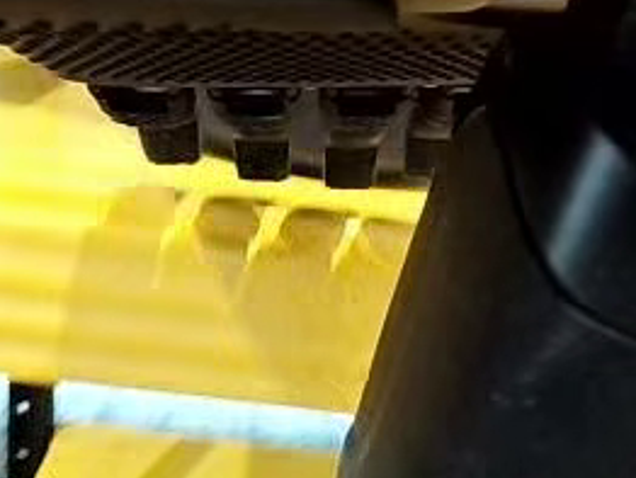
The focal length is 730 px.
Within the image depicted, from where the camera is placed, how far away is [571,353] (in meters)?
0.063

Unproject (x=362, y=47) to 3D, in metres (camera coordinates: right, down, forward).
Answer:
(0.005, -0.019, 0.073)

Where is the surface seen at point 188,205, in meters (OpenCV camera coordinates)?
(-0.034, -0.009, 0.189)

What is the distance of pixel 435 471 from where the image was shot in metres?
0.074

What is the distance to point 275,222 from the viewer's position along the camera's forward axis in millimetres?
189

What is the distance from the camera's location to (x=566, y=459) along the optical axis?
6.6 cm

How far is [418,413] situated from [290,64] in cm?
3.9

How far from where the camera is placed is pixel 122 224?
0.185 metres

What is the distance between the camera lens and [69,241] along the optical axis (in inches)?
7.35

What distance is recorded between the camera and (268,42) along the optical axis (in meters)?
0.073

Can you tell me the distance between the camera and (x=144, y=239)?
186mm

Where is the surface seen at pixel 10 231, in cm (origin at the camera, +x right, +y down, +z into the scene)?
(-7.8, -0.2, 18.6)

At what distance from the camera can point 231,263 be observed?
19.0 cm

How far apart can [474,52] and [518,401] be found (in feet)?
0.111

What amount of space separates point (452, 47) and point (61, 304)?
153 mm

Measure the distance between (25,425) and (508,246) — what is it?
0.789 m

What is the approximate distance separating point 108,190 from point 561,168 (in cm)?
14.8
